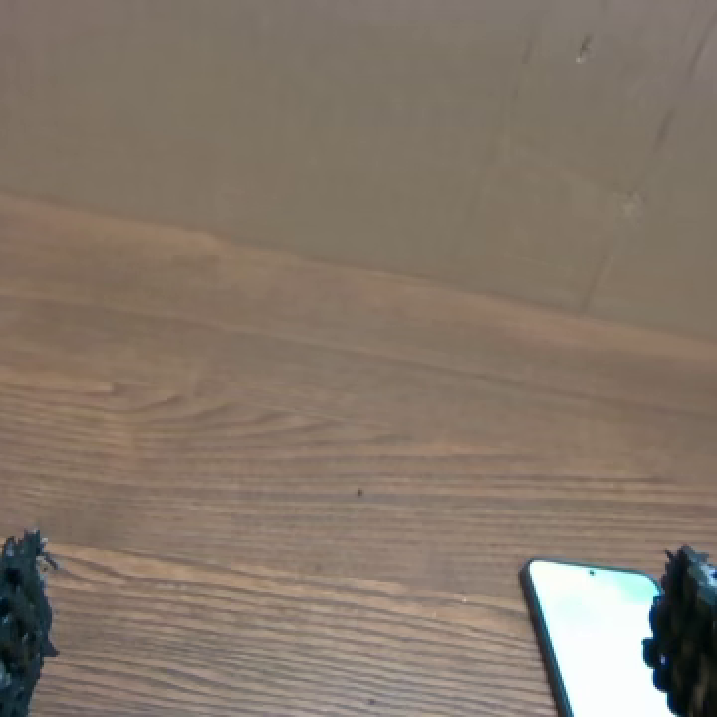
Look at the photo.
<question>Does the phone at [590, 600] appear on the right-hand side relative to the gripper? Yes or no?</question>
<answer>Yes.</answer>
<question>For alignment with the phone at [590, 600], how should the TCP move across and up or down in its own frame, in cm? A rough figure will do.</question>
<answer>11 cm to the right, 18 cm down.</answer>
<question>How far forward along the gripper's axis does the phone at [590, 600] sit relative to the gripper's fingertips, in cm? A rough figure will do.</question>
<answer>About 16 cm.</answer>
